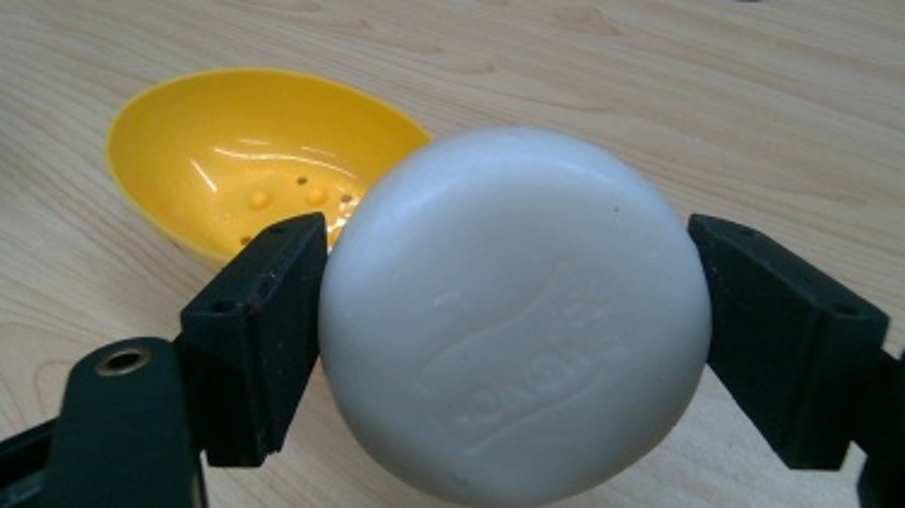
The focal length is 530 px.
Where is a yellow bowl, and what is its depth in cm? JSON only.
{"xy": [246, 148], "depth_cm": 20.2}
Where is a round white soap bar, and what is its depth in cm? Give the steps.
Pixel: (516, 299)
Endpoints: (350, 424), (670, 210)
Size in pixels = √((670 − 350)² + (424 − 210)²) = 385 px
Actual size ≈ 6.0 cm
Depth = focal length × actual size ÷ size in pixels = 530 × 6.0 ÷ 385 = 8.3 cm
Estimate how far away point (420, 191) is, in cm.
7.8
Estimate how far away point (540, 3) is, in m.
0.310
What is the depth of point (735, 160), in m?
0.236
